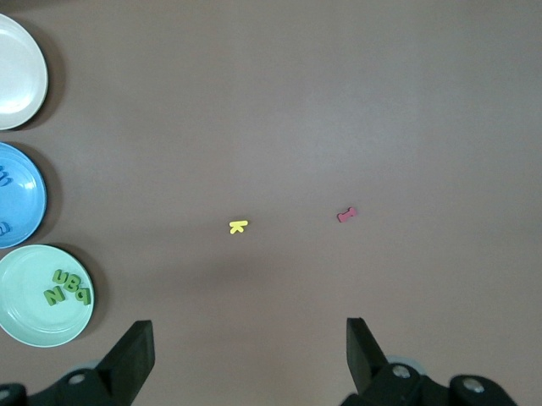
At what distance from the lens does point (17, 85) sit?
1.925 feet

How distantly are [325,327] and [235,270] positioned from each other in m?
0.203

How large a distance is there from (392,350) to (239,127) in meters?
0.510

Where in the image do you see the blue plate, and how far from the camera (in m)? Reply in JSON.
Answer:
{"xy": [21, 198], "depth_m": 0.609}

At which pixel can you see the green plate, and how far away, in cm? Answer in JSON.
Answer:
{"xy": [26, 326], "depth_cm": 62.7}

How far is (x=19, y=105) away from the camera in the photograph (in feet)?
1.935

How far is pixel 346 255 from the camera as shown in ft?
1.987

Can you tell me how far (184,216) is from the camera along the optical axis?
23.94 inches

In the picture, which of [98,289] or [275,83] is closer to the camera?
[275,83]

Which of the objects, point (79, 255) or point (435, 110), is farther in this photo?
point (79, 255)

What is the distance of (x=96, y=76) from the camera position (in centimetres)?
58.7

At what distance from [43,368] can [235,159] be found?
568 millimetres

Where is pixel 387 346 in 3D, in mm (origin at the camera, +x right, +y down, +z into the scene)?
(219, 272, 622)

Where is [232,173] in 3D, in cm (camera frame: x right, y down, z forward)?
(-7.3, -5.6, 59.8)

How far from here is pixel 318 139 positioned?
0.587 m

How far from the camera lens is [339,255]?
60.6 centimetres

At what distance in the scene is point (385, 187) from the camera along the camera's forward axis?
591 millimetres

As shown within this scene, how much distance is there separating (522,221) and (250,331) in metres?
0.542
